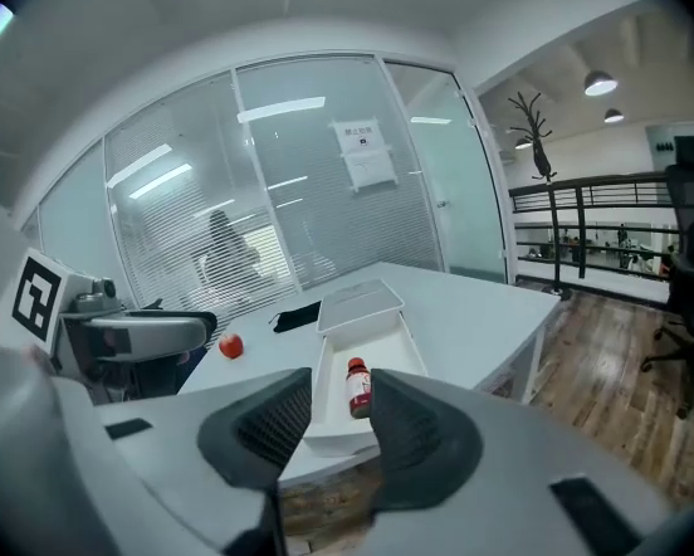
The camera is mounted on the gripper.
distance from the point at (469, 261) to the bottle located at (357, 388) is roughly 218 centimeters
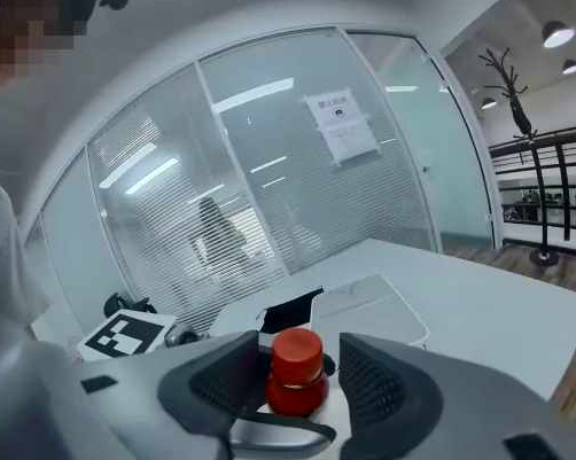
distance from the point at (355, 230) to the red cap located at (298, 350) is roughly 98 centimeters
